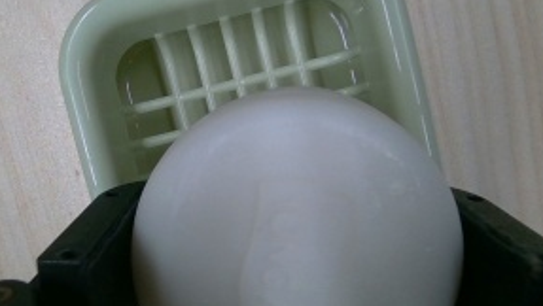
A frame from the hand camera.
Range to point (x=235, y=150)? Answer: 70 mm
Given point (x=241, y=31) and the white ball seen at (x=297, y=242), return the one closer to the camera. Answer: the white ball seen at (x=297, y=242)
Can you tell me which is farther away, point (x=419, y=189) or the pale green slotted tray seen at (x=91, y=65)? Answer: the pale green slotted tray seen at (x=91, y=65)
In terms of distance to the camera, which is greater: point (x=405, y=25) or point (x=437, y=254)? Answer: point (x=405, y=25)
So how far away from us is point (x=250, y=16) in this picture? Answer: 114 mm
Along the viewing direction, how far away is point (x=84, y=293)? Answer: 62 mm
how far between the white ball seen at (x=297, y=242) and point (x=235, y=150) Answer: 19 mm
